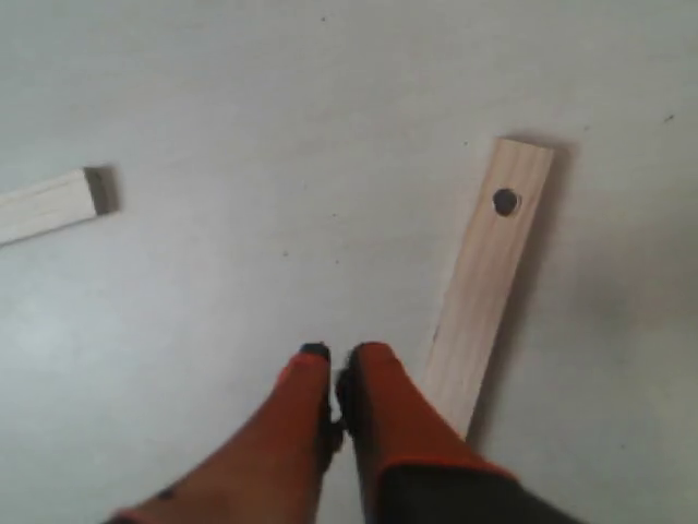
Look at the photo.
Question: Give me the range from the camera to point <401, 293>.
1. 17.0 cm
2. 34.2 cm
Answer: 1. 17.0 cm

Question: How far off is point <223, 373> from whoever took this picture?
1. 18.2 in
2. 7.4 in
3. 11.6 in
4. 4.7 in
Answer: 2. 7.4 in

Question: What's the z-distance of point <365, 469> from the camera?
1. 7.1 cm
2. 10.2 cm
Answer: 2. 10.2 cm

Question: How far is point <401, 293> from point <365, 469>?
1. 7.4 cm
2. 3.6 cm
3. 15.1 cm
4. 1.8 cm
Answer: 1. 7.4 cm

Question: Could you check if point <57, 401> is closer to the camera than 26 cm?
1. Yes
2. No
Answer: 1. Yes

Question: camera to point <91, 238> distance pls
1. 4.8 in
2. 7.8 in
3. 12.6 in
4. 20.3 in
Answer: 2. 7.8 in

